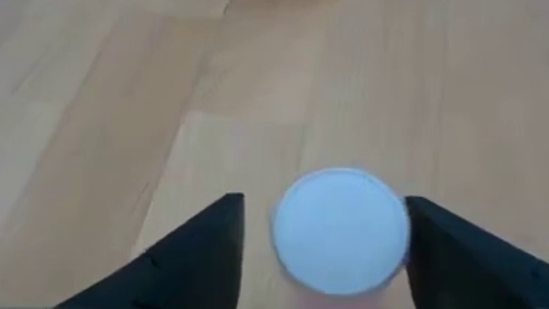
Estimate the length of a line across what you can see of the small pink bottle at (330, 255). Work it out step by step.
True span ≈ 2.5 cm
Edges: (284, 271), (408, 231)
Span in pixels = √((408 - 284)² + (271 - 231)²) = 130 px
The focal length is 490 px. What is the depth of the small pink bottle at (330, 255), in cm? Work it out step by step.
Depth = focal length × true span / span in pixels = 490 × 2.5 / 130 = 9.4 cm
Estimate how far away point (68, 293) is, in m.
0.154
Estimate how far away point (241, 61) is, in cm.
20.1
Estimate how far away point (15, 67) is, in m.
0.208
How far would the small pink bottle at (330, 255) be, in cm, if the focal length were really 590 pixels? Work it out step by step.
Depth = focal length × true span / span in pixels = 590 × 2.5 / 130 = 11.3 cm
